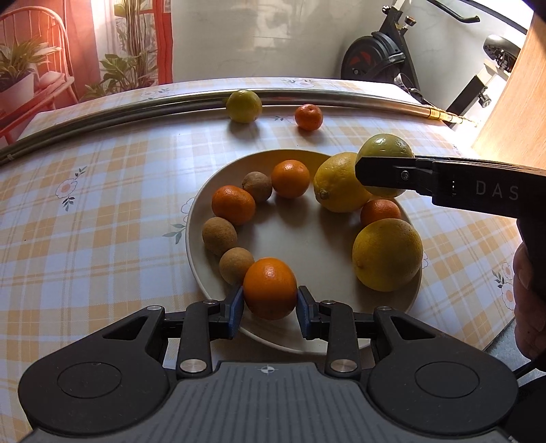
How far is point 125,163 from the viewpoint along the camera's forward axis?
253mm

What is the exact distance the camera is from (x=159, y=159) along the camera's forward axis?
261 mm

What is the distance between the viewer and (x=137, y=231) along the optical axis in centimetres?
20.3

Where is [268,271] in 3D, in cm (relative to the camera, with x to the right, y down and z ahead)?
(0.0, 2.2, 13.8)

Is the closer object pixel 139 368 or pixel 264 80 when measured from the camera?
pixel 139 368

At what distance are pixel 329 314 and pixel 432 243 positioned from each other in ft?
0.668

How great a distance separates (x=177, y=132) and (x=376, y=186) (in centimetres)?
25.1

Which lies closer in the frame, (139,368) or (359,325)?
(139,368)

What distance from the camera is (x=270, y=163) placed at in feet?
0.793

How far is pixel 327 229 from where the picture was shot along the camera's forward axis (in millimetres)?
225

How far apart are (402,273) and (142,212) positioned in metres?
0.224

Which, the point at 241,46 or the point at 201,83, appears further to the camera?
the point at 241,46

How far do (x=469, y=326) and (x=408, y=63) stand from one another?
45.96 inches

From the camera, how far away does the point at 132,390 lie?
0.047 metres

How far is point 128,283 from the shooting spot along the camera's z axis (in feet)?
0.573

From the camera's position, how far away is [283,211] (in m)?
0.231

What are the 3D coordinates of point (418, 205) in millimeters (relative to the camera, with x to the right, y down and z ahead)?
(178, -30, 267)

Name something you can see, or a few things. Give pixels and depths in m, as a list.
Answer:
- metal rod (103,114): 0.278 m
- orange (270,288): 0.132 m
- mandarin (309,117): 0.307 m
